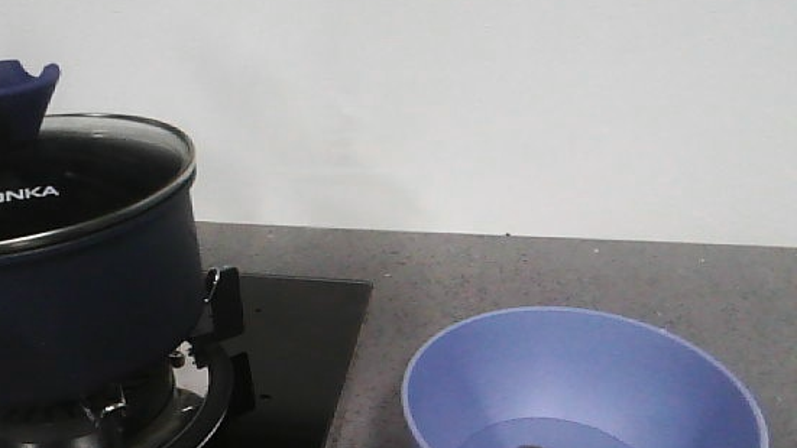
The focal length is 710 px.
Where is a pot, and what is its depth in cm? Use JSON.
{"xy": [36, 270], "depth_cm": 29.1}
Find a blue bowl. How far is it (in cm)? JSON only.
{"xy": [625, 401], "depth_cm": 36.8}
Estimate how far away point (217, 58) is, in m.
0.569
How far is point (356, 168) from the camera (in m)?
0.599
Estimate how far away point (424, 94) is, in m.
0.555
